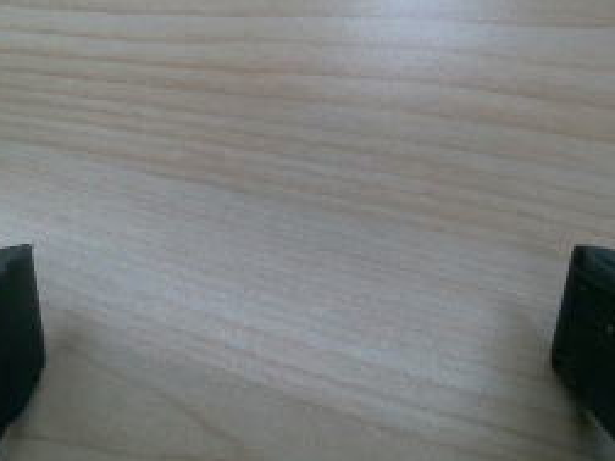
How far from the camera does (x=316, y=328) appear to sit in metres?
0.100

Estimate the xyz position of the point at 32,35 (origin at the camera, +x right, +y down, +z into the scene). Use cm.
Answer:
(-6.9, -5.0, 12.7)

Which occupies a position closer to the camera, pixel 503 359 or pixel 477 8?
pixel 503 359

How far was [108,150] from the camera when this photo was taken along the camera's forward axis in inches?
4.48

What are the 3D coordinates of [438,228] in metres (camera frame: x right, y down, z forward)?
(0.026, -0.001, 0.112)

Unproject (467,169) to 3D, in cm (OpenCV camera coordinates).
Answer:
(3.4, -1.3, 11.9)

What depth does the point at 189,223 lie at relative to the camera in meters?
0.108

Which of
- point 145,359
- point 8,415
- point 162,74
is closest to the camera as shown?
point 8,415

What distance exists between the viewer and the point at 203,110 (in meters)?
0.121

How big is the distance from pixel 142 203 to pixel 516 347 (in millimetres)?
78

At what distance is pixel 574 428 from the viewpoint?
0.096 metres

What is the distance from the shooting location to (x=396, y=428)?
93 millimetres

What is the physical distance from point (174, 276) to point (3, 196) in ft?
0.137

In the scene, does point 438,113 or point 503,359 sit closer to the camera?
point 503,359

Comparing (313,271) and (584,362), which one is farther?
(313,271)

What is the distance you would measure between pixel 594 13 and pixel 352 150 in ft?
0.259

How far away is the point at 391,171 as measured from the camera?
0.117 metres

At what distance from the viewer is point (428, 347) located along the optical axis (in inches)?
3.95

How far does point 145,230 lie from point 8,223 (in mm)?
29

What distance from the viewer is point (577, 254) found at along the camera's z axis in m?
0.083

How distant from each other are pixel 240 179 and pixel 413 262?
0.040 meters

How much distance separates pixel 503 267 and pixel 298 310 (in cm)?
4.2

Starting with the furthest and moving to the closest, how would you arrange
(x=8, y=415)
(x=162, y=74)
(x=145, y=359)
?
(x=162, y=74) → (x=145, y=359) → (x=8, y=415)
